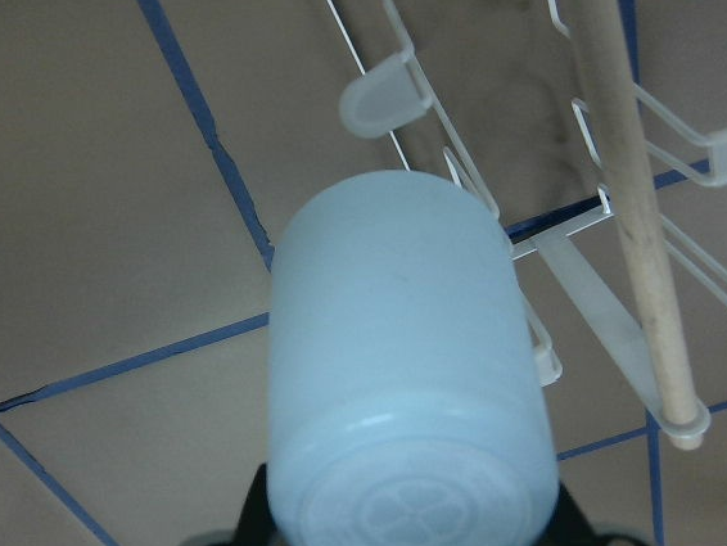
Which has the larger distance to the camera, point 578,189 or point 682,469? Use a full sentence.
Comparing point 682,469 and point 578,189, the more distant object is point 682,469.
Tell me the distance from the camera to point 240,442. I need it in centimetres. Use a full sentence.
The camera's distance to point 240,442 comes out to 46.8 centimeters.
depth of point 222,98
I need it in centimetres. Use a full sentence.
Relative to the camera, point 222,98 sits at a depth of 32.7 centimeters.
Taking depth into account, what's the distance between point 514,397 and point 682,469, in centimetres? Use a full sentence.
A string stretched from point 514,397 to point 682,469 would measure 52.6 centimeters.
Point 514,397: less than 30 centimeters from camera? (Y/N)
Y
Please tell me the depth of point 64,36 as seen from the camera. I need it in centimetres. Use a full sentence.
The camera is separated from point 64,36 by 30.2 centimeters.
In this picture, how far from the camera is point 685,474, in centimetres? Use a full sentence.
Point 685,474 lies at roughly 55.5 centimeters from the camera.
